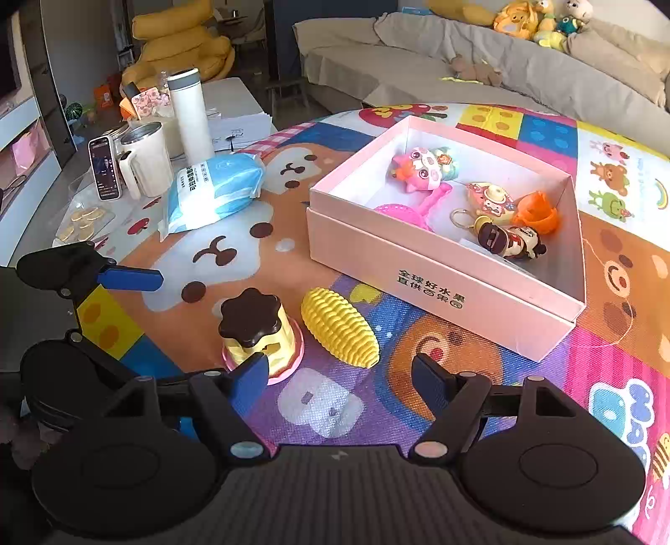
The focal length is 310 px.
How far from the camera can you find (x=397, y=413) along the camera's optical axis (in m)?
0.180

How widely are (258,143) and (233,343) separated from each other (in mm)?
365

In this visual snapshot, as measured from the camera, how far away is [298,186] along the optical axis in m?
0.335

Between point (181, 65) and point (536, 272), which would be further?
point (181, 65)

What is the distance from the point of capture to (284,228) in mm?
290

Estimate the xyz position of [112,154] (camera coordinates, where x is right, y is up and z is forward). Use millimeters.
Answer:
(-490, 280, 500)

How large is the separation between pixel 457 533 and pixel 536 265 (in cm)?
27.8

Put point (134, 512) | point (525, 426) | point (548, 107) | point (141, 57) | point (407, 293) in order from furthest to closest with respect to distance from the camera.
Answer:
point (141, 57) → point (548, 107) → point (407, 293) → point (525, 426) → point (134, 512)

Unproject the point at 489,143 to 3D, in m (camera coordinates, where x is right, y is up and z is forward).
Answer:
(0.163, 0.152, 0.285)

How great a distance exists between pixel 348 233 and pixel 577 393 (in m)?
0.215

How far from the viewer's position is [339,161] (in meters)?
0.371

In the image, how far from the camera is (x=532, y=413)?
6.4 centimetres

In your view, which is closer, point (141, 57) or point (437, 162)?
point (437, 162)

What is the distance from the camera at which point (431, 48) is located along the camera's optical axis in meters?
1.404

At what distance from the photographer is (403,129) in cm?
31.2

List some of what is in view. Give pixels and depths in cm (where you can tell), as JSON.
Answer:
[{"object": "pudding toy", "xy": [261, 335], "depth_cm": 15.0}, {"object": "pink box", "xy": [444, 294], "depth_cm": 20.2}, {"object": "bright play mat", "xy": [607, 318]}]

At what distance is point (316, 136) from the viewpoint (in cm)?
42.2

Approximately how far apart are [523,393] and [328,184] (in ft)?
0.629
